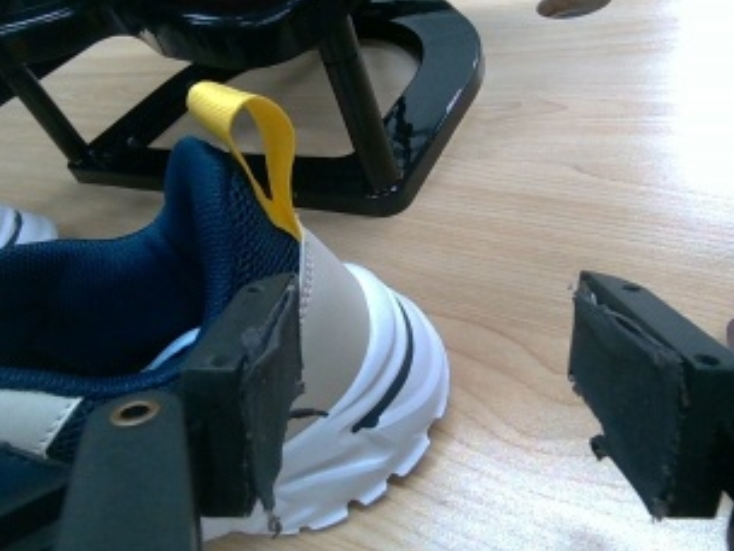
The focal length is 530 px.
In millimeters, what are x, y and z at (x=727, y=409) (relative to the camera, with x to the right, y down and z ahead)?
(47, 18, 66)

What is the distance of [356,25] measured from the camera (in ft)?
1.357

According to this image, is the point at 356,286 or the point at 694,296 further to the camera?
the point at 694,296

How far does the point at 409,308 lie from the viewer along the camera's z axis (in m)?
0.176

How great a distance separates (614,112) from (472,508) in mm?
209

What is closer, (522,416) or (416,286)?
(522,416)

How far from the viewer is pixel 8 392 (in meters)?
0.106

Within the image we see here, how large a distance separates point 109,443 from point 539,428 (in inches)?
5.28

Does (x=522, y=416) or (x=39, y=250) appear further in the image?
(x=522, y=416)

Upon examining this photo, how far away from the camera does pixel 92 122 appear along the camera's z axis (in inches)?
18.00

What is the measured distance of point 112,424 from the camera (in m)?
0.065

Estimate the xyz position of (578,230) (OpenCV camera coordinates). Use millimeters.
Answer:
(88, -19, 214)

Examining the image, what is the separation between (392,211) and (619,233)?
10.2 centimetres

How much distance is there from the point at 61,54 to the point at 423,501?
281 mm

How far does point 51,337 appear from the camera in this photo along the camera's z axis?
0.157m

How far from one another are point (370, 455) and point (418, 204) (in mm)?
137

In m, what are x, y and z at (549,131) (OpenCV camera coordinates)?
(0.094, -0.074, 0.265)

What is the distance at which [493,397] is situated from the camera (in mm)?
174

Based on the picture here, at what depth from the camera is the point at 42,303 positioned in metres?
0.151

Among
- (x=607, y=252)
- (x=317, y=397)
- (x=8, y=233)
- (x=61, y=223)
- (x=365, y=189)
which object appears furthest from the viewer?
(x=61, y=223)

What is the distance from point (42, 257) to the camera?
14.6cm

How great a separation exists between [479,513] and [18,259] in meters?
0.146

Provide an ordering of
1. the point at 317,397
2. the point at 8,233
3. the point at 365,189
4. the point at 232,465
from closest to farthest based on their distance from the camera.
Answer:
the point at 232,465, the point at 317,397, the point at 365,189, the point at 8,233
